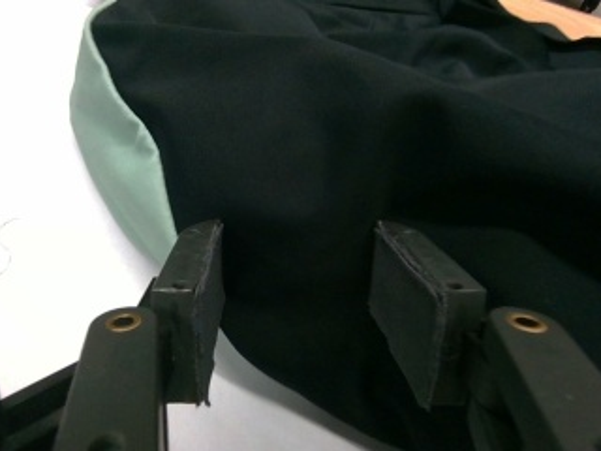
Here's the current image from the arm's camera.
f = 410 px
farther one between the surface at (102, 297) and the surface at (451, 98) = The surface at (102, 297).
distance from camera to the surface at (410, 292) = 0.083 metres.
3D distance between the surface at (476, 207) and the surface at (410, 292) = 0.032 metres.
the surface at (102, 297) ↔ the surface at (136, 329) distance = 0.082 metres.
